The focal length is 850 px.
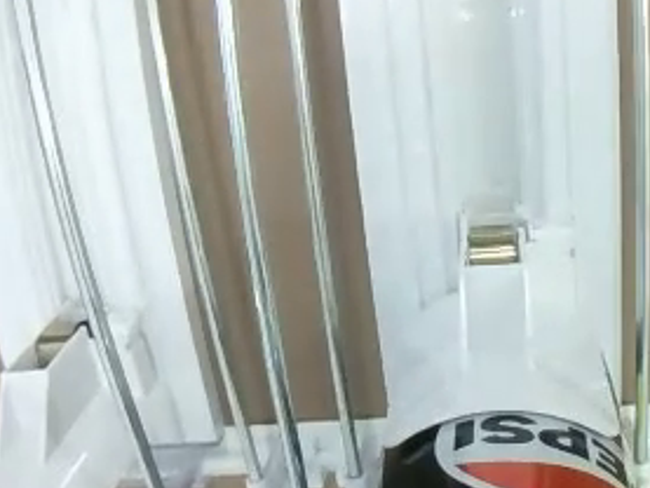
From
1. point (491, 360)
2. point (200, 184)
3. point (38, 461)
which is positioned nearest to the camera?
point (491, 360)

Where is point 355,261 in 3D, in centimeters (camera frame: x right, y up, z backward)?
(0.8, -0.4, -22.2)

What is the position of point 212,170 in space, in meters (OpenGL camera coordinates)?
(-0.030, 0.020, -0.221)

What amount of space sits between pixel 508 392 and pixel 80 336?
0.12 m

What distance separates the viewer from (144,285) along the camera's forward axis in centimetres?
23.0

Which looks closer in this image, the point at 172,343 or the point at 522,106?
the point at 522,106

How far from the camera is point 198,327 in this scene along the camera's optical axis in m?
0.23

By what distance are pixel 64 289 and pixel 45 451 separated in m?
0.06

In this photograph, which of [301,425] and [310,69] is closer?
[310,69]

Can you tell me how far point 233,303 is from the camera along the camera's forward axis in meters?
0.23

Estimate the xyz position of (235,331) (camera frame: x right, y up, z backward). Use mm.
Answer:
(-25, -24, -236)

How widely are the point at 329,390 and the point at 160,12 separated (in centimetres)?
11.2

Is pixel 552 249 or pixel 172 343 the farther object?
pixel 172 343

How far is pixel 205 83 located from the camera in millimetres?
214

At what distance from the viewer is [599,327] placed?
0.21m

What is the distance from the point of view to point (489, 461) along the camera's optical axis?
13.0cm

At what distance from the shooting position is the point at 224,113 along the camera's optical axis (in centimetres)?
21.6

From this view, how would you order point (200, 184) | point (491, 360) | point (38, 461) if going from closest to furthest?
point (491, 360) → point (38, 461) → point (200, 184)

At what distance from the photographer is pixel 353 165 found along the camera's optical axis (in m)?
0.21

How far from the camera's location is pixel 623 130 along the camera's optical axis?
0.663 ft

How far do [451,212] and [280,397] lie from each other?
7.3cm
